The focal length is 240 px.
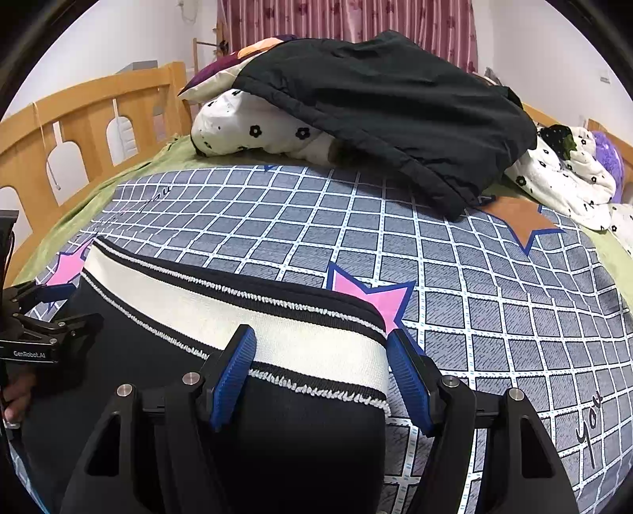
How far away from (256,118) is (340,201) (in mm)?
260

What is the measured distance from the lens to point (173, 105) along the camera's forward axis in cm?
70.8

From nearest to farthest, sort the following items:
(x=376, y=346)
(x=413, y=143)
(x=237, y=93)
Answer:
(x=376, y=346)
(x=413, y=143)
(x=237, y=93)

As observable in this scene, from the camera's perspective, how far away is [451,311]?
18.3 cm

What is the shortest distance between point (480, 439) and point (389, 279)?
0.15 meters

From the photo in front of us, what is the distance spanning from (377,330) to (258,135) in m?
0.44

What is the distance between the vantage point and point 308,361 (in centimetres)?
9.4

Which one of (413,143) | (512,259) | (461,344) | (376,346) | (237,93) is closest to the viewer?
(376,346)

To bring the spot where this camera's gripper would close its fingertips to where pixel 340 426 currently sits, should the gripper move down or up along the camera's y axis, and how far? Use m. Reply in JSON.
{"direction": "down", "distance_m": 0.022}

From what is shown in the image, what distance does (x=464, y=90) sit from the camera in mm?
241

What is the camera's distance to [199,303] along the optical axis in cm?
11.9

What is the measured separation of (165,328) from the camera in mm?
114

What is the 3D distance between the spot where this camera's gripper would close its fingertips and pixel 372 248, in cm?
13.9

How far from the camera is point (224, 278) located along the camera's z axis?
125 millimetres

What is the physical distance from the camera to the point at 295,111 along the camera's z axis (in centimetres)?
31.2

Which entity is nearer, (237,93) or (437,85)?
(437,85)

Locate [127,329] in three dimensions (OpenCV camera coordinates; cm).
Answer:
(-12.2, 3.8, 11.5)

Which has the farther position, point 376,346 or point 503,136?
point 503,136

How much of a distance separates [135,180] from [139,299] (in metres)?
0.47

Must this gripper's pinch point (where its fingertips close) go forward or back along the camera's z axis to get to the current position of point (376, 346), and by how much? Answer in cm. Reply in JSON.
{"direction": "back", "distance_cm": 3.0}

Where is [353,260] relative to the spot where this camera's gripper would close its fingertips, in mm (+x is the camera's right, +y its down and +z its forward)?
(30, -45, 102)

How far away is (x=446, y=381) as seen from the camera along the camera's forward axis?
0.07 metres

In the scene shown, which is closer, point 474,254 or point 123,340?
point 123,340

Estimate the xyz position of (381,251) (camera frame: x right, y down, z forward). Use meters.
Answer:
(0.061, -0.019, 0.241)

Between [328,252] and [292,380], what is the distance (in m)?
0.16

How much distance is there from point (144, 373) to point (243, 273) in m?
0.14

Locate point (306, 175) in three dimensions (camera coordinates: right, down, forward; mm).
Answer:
(-22, -147, 361)
